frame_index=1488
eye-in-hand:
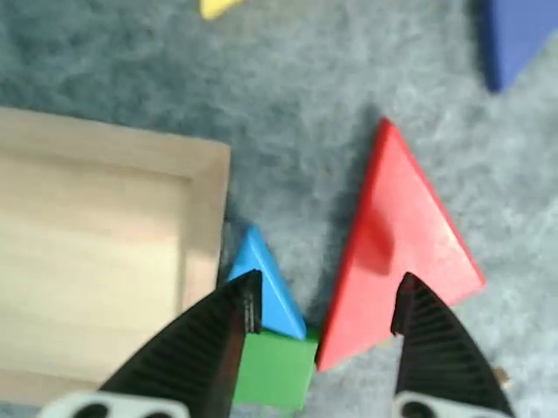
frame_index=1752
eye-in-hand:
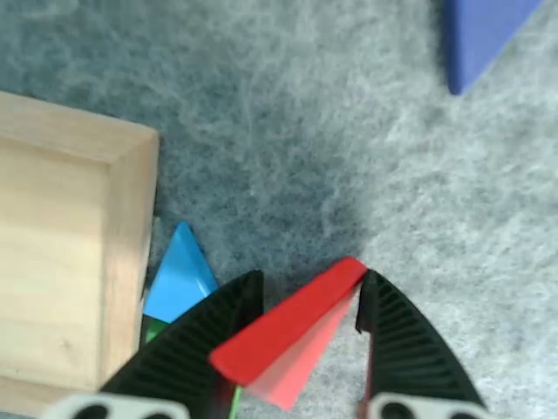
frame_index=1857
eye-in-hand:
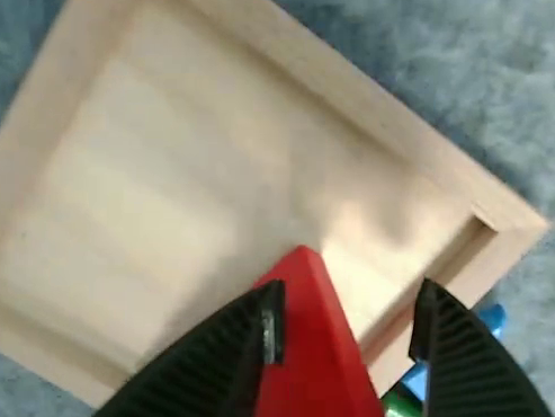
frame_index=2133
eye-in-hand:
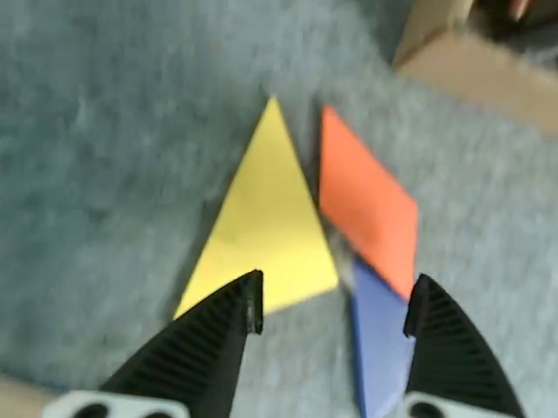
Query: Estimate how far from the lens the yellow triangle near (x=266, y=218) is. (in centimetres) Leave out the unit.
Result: 14.7
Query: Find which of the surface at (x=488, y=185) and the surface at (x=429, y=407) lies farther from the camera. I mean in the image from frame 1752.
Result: surface at (x=488, y=185)
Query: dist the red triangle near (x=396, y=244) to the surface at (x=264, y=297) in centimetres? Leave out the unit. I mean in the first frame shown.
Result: 4.8
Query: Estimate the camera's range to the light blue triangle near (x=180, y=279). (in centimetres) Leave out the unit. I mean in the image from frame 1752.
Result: 12.0
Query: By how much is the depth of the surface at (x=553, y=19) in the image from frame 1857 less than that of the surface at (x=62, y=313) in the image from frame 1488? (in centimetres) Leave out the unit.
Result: 3.6
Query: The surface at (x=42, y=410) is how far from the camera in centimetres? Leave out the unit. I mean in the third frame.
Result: 16.6
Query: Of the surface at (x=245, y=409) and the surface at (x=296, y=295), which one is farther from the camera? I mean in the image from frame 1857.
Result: surface at (x=296, y=295)
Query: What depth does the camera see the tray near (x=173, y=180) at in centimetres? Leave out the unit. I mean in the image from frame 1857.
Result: 13.3
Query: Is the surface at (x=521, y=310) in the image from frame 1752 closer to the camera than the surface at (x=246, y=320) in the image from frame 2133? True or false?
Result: false
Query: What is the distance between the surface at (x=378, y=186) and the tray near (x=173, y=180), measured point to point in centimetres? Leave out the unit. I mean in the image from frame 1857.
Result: 5.3
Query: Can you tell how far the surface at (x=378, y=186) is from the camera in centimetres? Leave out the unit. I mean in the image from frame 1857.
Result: 12.8
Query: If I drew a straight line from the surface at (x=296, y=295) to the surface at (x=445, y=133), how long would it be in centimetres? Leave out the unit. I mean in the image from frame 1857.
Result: 5.5
